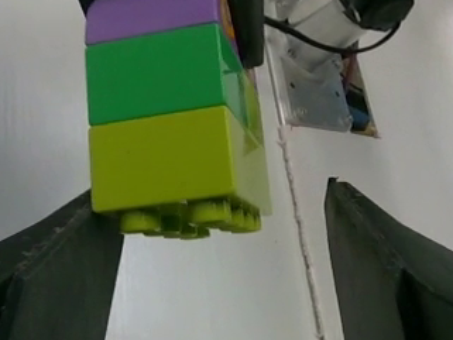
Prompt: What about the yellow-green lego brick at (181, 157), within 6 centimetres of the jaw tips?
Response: yes

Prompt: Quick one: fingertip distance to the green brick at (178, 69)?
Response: Around 4 centimetres, I'd say.

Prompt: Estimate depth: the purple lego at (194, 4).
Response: Roughly 13 centimetres from the viewpoint.

